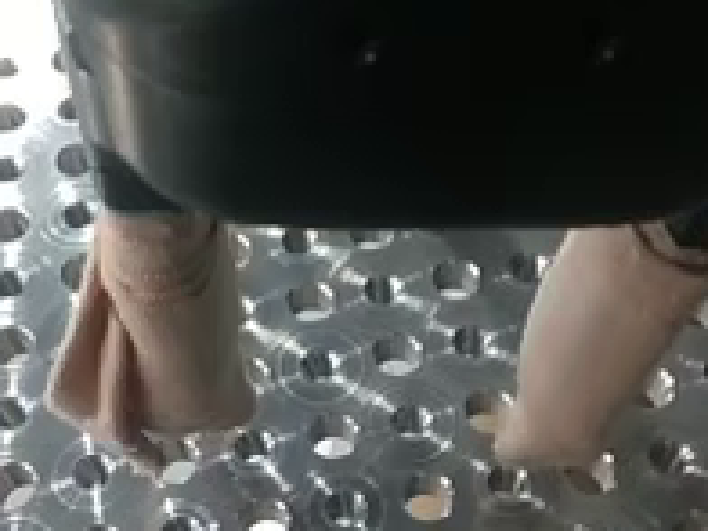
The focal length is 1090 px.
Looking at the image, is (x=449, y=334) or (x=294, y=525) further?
(x=449, y=334)

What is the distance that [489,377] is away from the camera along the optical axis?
0.650 ft

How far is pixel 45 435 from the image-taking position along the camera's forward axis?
19.4 centimetres

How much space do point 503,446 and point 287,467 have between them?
0.04m

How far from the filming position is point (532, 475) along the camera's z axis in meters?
0.19

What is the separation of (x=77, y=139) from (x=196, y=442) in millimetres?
76

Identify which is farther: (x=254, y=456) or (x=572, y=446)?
(x=254, y=456)

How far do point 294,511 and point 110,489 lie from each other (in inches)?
1.28

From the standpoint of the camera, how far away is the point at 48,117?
234 mm

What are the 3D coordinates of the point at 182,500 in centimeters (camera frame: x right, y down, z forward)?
(-3.0, 4.0, 18.6)

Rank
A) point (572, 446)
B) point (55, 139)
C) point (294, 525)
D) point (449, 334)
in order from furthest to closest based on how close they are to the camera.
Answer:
point (55, 139) > point (449, 334) > point (294, 525) > point (572, 446)

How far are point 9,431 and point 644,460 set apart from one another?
0.368 feet

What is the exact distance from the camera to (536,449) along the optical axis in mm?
166

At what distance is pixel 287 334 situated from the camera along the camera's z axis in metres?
0.20

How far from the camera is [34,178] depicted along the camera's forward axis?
225 millimetres

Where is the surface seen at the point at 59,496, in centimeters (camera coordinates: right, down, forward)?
(-5.1, 4.0, 18.7)

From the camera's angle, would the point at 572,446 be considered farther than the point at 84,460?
No

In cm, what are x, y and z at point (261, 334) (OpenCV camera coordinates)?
(-1.7, 1.3, 20.4)

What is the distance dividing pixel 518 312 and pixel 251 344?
0.05 meters

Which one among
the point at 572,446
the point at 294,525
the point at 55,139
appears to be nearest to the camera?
the point at 572,446

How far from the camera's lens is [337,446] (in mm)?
192

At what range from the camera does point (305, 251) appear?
0.21 m

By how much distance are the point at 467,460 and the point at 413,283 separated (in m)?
0.04
